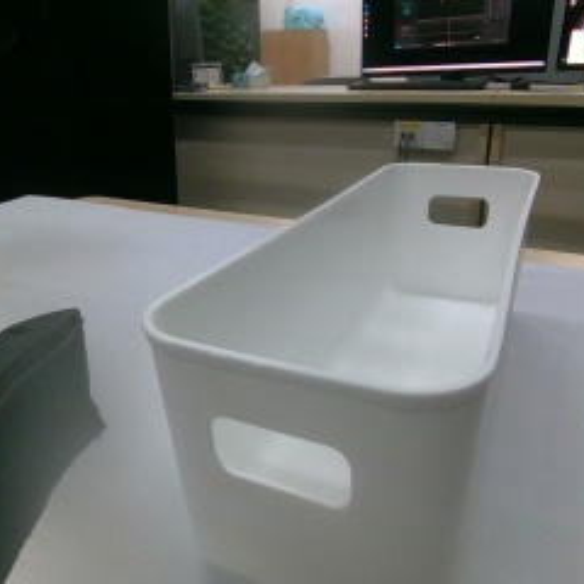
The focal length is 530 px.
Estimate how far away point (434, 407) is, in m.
0.12
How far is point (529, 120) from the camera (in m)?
1.08
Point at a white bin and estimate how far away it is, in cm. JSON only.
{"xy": [327, 344], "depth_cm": 29.9}
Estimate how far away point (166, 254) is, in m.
0.49
